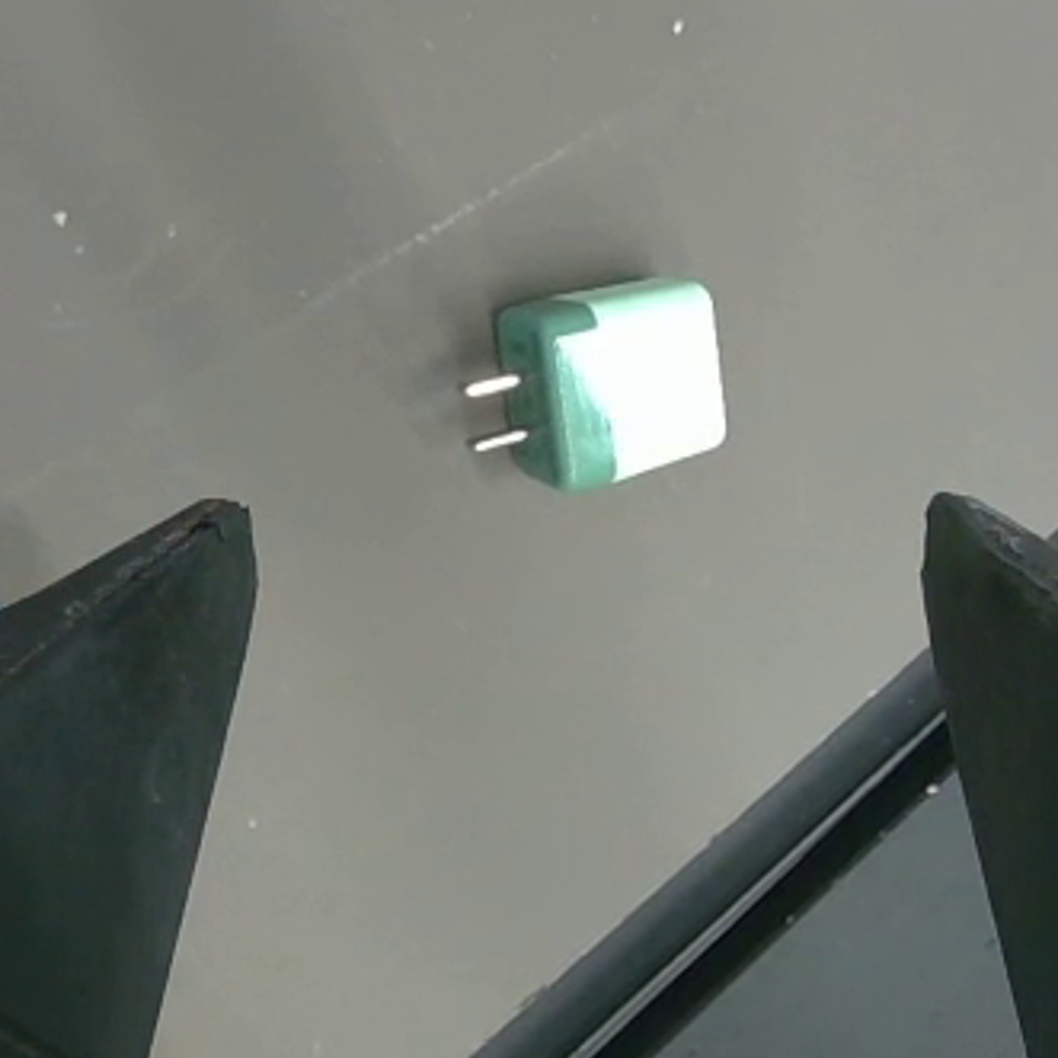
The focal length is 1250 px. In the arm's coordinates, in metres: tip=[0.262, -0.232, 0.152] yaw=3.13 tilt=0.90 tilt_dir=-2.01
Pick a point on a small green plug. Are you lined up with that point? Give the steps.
Small green plug: at (615, 391)
Spot straight below the gripper: (301, 414)
Gap right in the image ≈ 0.064 m
Gap up in the image ≈ 0.004 m
Image right, in the arm's axes = (cos(yaw), sin(yaw)) = (cos(3.13), sin(3.13)) = (-1.000, 0.012)
Image up, in the arm's axes = (-sin(yaw), cos(yaw)) = (-0.012, -1.000)
Move = gap right × image right + gap up × image up = 0.064 × (-1.000, 0.012) + 0.004 × (-0.012, -1.000) = (-0.064, -0.003) m
New position = tip + move = (0.262, -0.232) + (-0.064, -0.003) = (0.198, -0.235) m
Length of the move = √((-0.064)² + (-0.003)²) = 0.064 m
Lined up (within 0.02 m)? 0.064 ≥ 0.02, so no
